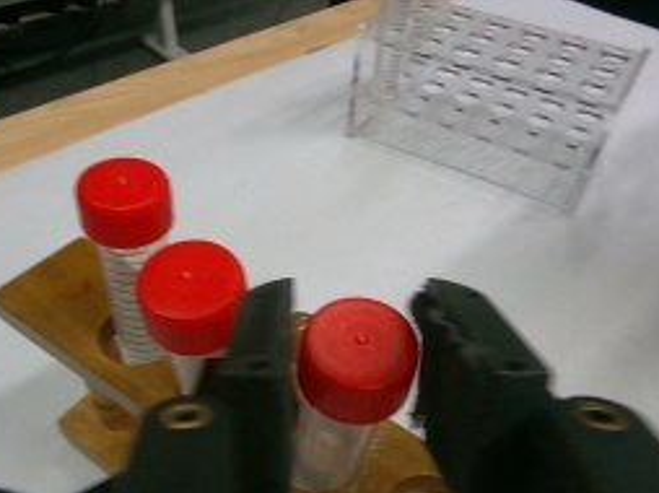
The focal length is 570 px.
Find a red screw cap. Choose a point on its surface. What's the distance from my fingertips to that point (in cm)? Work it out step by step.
Where the fingertips would meet: pixel (354, 346), depth ~ 11.4 cm
Red screw cap: pixel (193, 276), depth ~ 9.7 cm
Ahead = object depth - fingertip depth = 9.7 - 11.4 = -1.7 cm
Right of the fingertips ~ -2.9 cm
Down from the fingertips ~ -1.3 cm
Distance = sqrt(ahead**2 + right**2 + down**2) = sqrt((-1.7)**2 + (-2.9)**2 + (-1.3)**2) = 3.6 cm
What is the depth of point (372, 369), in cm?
8.5
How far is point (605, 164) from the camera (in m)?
0.374
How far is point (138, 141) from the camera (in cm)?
37.5
